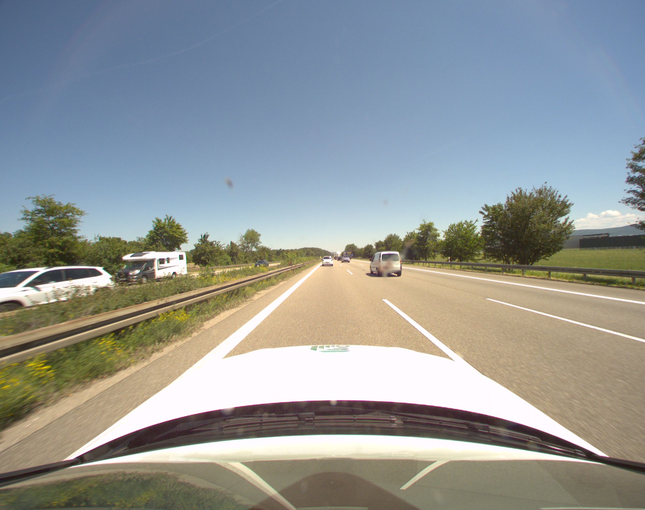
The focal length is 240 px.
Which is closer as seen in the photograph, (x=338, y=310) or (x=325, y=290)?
(x=338, y=310)

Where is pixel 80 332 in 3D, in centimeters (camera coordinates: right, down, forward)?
(-331, 105, 324)

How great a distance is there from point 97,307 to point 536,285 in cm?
1599

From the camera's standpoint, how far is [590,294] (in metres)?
8.96

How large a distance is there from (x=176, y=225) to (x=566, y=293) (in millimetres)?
45140

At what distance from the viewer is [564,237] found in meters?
18.9

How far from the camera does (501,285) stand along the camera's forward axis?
38.8 feet

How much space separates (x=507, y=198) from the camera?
76.0 feet

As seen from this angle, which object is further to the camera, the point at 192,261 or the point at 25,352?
the point at 192,261

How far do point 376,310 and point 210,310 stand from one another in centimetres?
441

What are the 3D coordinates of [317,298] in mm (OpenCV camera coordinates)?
(-363, 1610, 8775)

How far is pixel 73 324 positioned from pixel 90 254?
3186 cm

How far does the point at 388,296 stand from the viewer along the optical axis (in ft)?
29.6

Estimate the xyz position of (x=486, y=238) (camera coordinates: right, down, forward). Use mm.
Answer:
(17084, -1582, 25828)

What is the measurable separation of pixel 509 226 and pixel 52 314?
27849mm

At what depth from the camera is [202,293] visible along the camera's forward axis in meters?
6.42

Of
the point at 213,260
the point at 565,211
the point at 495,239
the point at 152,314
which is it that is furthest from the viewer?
the point at 213,260

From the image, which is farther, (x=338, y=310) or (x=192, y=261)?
(x=192, y=261)

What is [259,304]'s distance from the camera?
7.86 meters

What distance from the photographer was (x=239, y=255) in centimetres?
6711

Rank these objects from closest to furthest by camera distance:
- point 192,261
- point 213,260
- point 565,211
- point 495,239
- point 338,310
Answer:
point 338,310 < point 565,211 < point 495,239 < point 192,261 < point 213,260

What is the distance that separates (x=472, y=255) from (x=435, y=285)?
2756cm

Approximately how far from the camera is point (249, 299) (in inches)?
345
